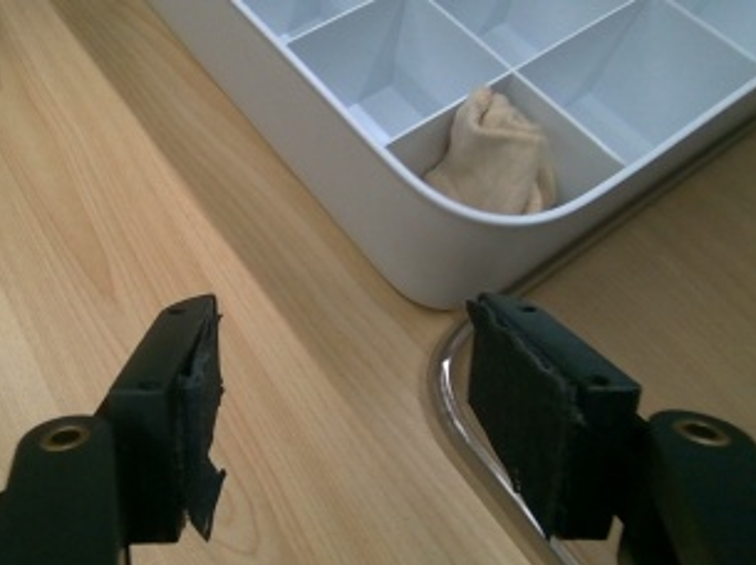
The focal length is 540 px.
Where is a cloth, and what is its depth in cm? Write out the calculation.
Position in the image: (494, 172)
Edges: (452, 134), (554, 185)
Span in the image = sqrt((554 - 452)^2 + (185 - 134)^2) = 114 px
True span ≈ 4.3 cm
Depth = focal length * true span / span in the image = 540 * 4.3 / 114 = 20.4 cm
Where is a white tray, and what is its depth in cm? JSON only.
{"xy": [638, 75], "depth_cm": 24.3}
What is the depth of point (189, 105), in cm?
27.4
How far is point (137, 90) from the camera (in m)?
0.279
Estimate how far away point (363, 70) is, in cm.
25.1
